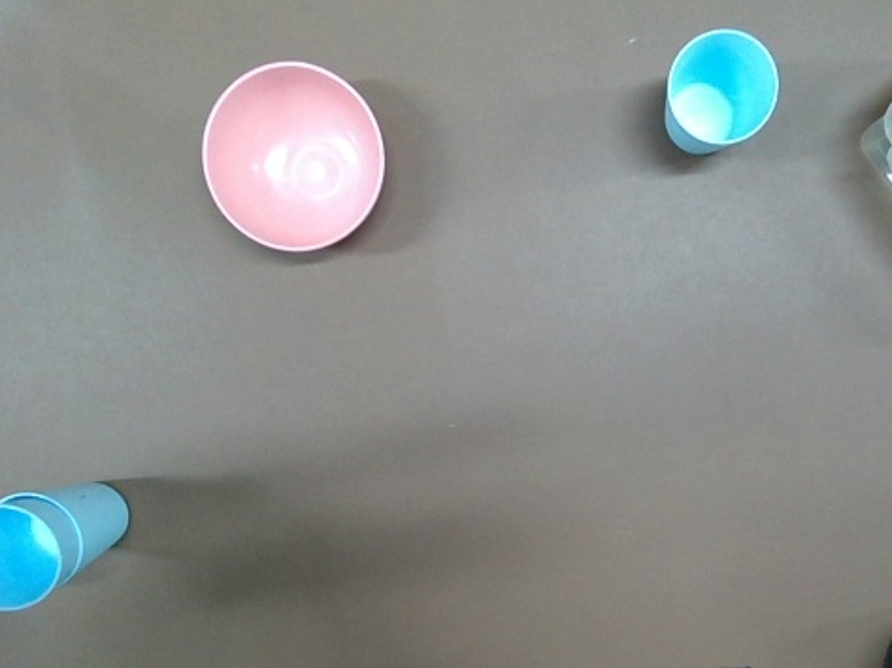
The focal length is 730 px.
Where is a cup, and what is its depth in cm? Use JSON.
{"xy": [725, 82], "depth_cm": 55.8}
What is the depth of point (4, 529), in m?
0.547
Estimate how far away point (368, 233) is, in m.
0.592
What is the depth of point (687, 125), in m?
0.525
